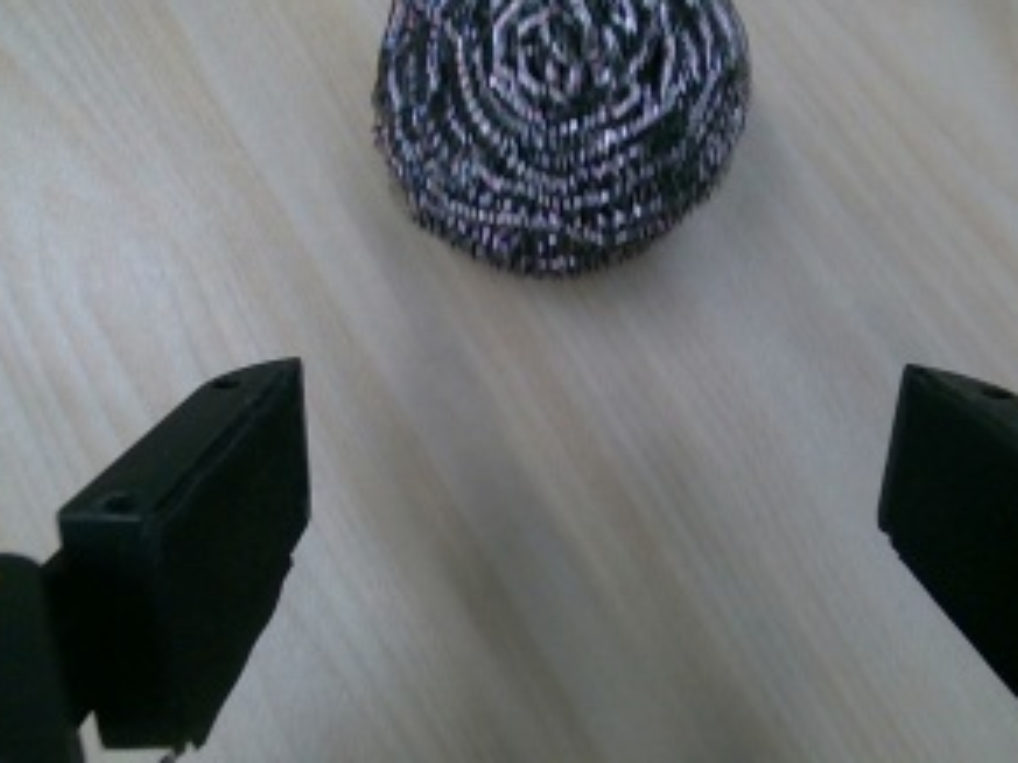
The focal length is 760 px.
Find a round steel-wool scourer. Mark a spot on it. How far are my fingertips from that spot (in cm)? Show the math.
Where the fingertips would meet: pixel (579, 401), depth ≈ 11.2 cm
Round steel-wool scourer: pixel (561, 99), depth ≈ 11.0 cm
Forward = object depth - fingertip depth = 11.0 - 11.2 = -0.2 cm
Right of the fingertips ≈ -0.3 cm
Down from the fingertips ≈ -4.4 cm
Straight-line distance = sqrt(forward^2 + right^2 + down^2) = sqrt((-0.2)^2 + (-0.3)^2 + (-4.4)^2) = 4.4 cm
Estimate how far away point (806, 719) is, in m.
0.136
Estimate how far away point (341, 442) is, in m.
0.139
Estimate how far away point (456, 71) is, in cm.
11.2
